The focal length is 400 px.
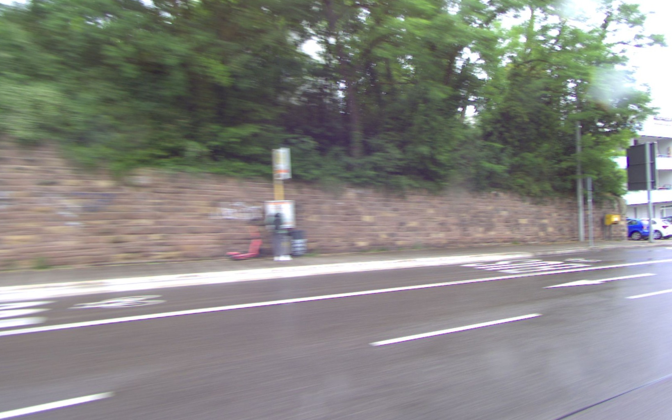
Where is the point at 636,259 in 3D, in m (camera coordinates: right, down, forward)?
(10.41, 1.64, 14.05)

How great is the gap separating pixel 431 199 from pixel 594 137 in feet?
41.8

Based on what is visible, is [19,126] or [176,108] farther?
[176,108]

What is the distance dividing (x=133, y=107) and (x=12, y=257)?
191 inches

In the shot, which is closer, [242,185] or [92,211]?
[92,211]

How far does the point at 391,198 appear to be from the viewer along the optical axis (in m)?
16.1

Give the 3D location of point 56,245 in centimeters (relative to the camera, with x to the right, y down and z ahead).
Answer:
(-725, 88, 1043)

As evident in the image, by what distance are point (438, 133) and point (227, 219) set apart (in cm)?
969

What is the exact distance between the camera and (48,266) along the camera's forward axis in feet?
33.7

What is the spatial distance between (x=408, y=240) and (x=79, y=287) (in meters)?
11.5

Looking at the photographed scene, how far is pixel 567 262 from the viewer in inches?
518

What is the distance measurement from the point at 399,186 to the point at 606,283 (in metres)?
8.27

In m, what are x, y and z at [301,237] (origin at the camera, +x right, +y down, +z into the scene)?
(-1.17, 0.91, 13.65)

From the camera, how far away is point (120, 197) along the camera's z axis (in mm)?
11223

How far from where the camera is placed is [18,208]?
396 inches

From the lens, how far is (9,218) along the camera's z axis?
9966mm

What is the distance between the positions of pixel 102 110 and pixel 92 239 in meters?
3.49

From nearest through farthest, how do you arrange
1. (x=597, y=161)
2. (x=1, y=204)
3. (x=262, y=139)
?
(x=1, y=204) < (x=262, y=139) < (x=597, y=161)

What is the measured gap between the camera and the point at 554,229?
71.1 ft

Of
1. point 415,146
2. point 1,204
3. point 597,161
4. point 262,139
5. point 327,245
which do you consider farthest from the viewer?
point 597,161

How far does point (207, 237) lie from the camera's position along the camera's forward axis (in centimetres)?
1240

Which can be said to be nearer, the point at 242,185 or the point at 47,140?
the point at 47,140

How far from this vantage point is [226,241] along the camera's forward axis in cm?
1269
